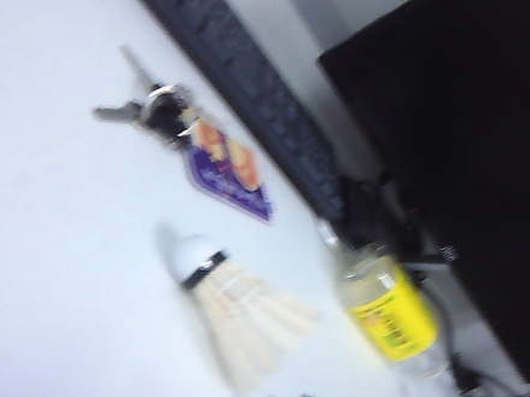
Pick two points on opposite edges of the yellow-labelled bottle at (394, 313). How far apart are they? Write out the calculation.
True size ≈ 6.6 cm
Opposite edges: (365, 335), (420, 295)
Size in the image = √((420 - 365)² + (335 - 295)²) = 68 px
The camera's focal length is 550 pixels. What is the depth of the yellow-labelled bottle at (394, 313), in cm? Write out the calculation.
Distance from the camera = focal length × true size / size in the image = 550 × 6.6 / 68 = 53.4 cm
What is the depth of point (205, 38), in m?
0.432
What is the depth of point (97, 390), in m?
0.219
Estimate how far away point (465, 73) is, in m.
0.510
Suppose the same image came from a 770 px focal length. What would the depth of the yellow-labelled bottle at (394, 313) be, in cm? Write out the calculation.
Distance from the camera = focal length × true size / size in the image = 770 × 6.6 / 68 = 74.7 cm
